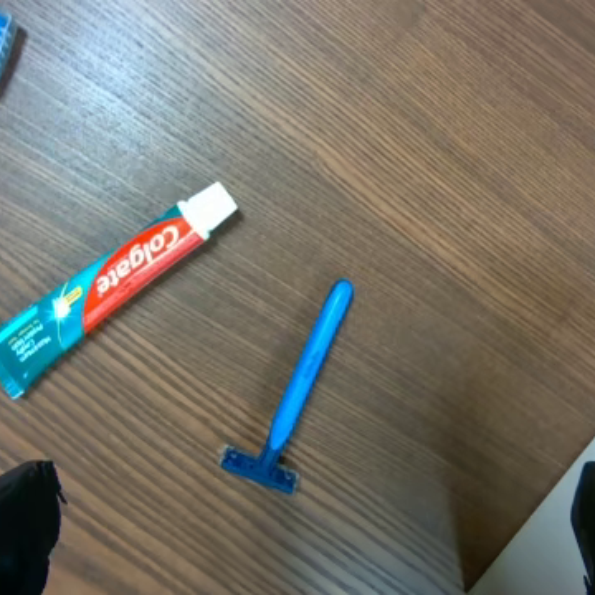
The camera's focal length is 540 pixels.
Would pushing the teal toothpaste tube @ (104,285) away from the blue razor @ (304,380) send it rightward in this image?
no
If the robot exchanged the positions of the blue razor @ (304,380) and the teal toothpaste tube @ (104,285), would the teal toothpaste tube @ (104,285) appear on the left or right of the blue razor @ (304,380)?
right
If the items were numbered upward starting from the bottom of the picture, which of the blue razor @ (304,380) or the teal toothpaste tube @ (104,285) gets the larger number?
the teal toothpaste tube
Using the usual image convention with the origin at the top-left corner, which has a greater row index: the teal toothpaste tube @ (104,285) or the blue razor @ (304,380)?
the blue razor
